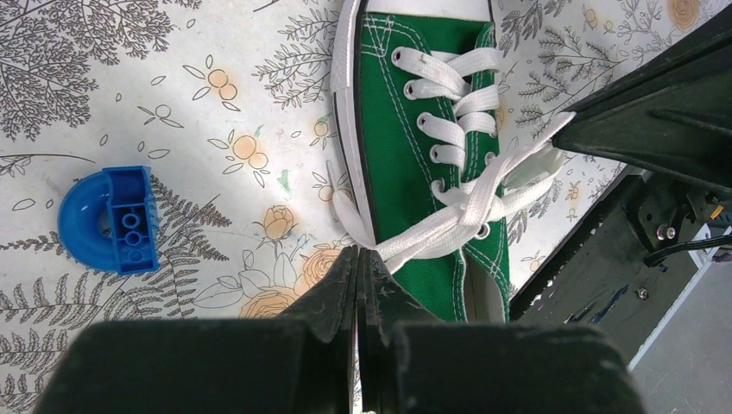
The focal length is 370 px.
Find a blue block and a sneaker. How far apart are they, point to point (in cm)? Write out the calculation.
Blue block: pixel (113, 193), depth ≈ 16.4 cm
Sneaker: pixel (415, 55), depth ≈ 17.5 cm
Gap across the image ≈ 15.1 cm
Depth gap = 17.5 - 16.4 = 1.1 cm
Total distance = sqrt(gap across the image^2 + depth gap^2) = sqrt(15.1^2 + 1.1^2) = 15.1 cm
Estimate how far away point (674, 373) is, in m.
0.34
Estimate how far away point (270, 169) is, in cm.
20.3
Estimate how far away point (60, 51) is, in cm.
16.7
